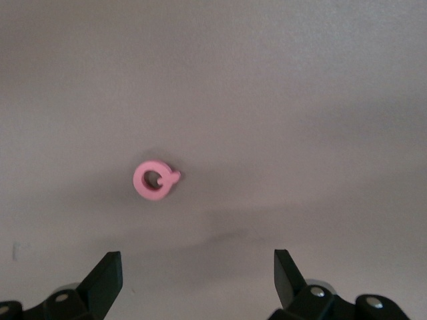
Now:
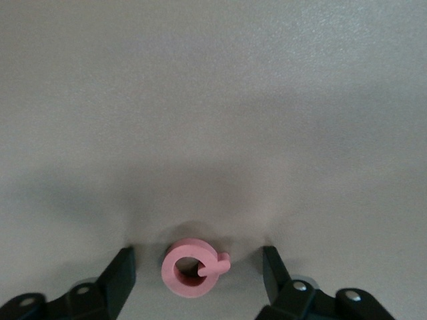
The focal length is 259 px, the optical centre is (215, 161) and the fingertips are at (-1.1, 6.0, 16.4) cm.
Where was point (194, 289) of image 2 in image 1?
[155, 192]
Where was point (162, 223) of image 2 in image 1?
[137, 148]
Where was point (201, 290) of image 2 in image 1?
[159, 194]
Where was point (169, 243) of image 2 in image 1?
[140, 162]
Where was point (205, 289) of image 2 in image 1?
[162, 193]
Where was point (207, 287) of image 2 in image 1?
[163, 192]
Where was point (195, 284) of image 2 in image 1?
[156, 190]
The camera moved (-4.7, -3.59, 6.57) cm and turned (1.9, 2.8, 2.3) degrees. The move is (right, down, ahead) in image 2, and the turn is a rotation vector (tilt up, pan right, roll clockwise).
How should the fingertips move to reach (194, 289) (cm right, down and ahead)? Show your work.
Match in image 1: (155, 192)
Lens distortion: small
With the camera's turn undone = (155, 192) rotated by (-1.9, -2.8, -2.3) degrees = (143, 204)
Shift in y = 204 − 289 = -85 px
Pixels from centre = 204 − 161 = 43 px
Depth = (focal length × move down − pixels from centre × move ahead) / shift = (259 × (-3.59) − 43 × 6.57) / (-85) = (-929.81 − 282.51) / (-85) = -1212.32 / (-85) = 14.3 cm
Right of the camera = (x − centre x) × depth / focal length = (194 − 215) × 14.3 / 259 = -1.2 cm
Down from the camera = (y − centre y) × depth / focal length = (289 − 161) × 14.3 / 259 = 7.1 cm
Offset = (right, down, depth) − fingertips = (-1.2, 7.1, 14.3) − (-1.1, 6.0, 16.4) = (-0.1, 1.1, -2.1) cm
Would closing now pinch that exact spot? yes
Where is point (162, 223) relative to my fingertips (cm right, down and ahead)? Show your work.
Match in image 1: (137, 148)
Lens distortion: small
With the camera's turn undone = (137, 148) rotated by (-1.9, -2.8, -2.3) degrees = (123, 160)
Shift in y = 160 − 223 = -63 px
Pixels from centre = 160 − 161 = -1 px
Depth = (focal length × move down − pixels from centre × move ahead) / shift = (259 × (-3.59) − (-1) × 6.57) / (-63) = (-929.81 − (-6.57)) / (-63) = -923.24 / (-63) = 14.7 cm
Right of the camera = (x − centre x) × depth / focal length = (162 − 215) × 14.7 / 259 = -3.0 cm
Down from the camera = (y − centre y) × depth / focal length = (223 − 161) × 14.7 / 259 = 3.5 cm
Offset = (right, down, depth) − fingertips = (-3.0, 3.5, 14.7) − (-1.1, 6.0, 16.4) = (-1.9, -2.5, -1.7) cm
Would closing now pinch that exact spot? no
